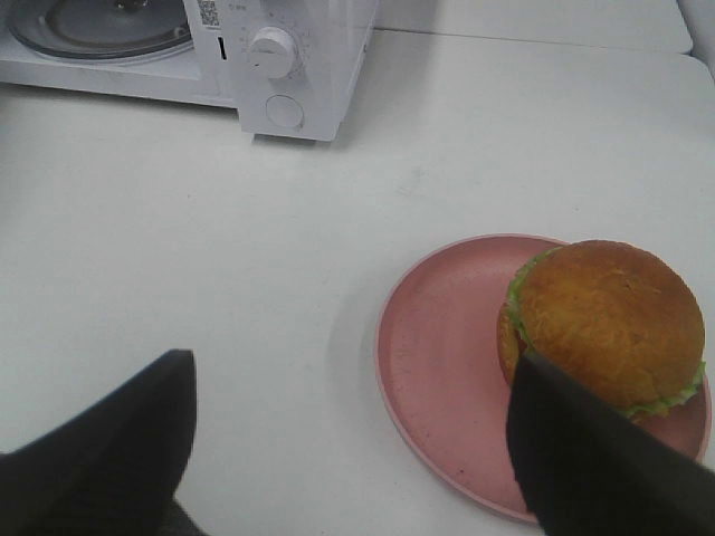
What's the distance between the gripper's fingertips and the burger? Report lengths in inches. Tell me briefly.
It measures 8.0 inches.
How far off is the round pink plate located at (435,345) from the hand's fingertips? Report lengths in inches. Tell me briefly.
The fingertips are 10.8 inches from the round pink plate.
